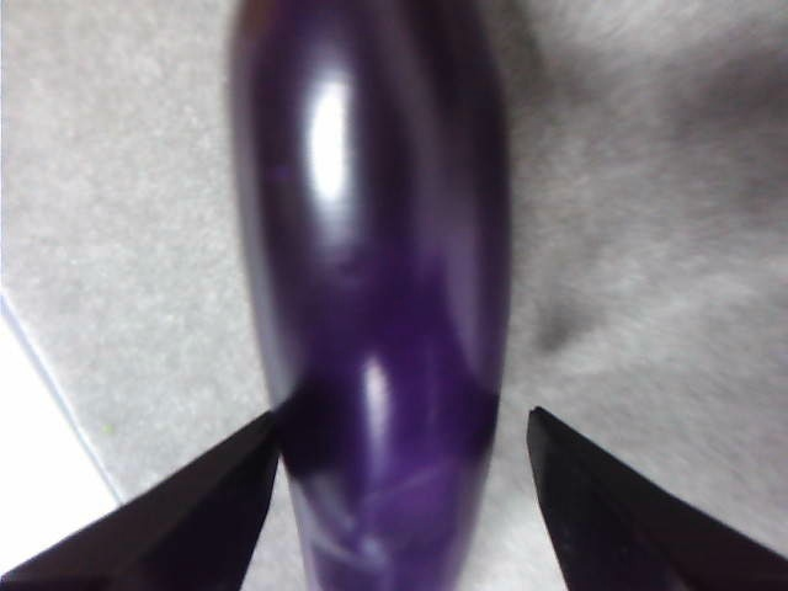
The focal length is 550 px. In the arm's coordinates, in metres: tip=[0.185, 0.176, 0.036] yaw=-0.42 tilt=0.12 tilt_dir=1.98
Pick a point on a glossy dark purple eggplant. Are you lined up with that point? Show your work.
Glossy dark purple eggplant: pixel (371, 147)
Going straight down, the gripper lands at: (408, 427)
Error right in the picture: about -0.005 m
Error up in the picture: about 0.060 m
Picture right, in the arm's axes = (cos(yaw), sin(yaw)) = (cos(-0.42), sin(-0.42)) = (0.913, -0.408)
Picture up, in the arm's axes = (-sin(yaw), cos(yaw)) = (0.408, 0.913)
Move = error right * picture right + error up * picture up = -0.005 * (0.913, -0.408) + 0.060 * (0.408, 0.913) = (0.020, 0.057) m
Target = tip + move = (0.185, 0.176) + (0.020, 0.057) = (0.205, 0.233) m
Distance to move = sqrt(0.020^2 + 0.057^2) = 0.060 m
Lined up (within 0.02 m)? 0.060 >= 0.02, so no
